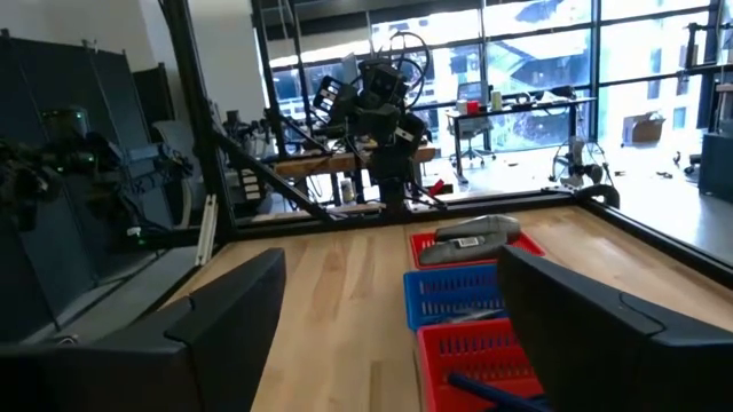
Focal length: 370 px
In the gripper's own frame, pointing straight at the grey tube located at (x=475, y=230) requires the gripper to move down.
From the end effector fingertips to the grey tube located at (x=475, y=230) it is 40.5cm.
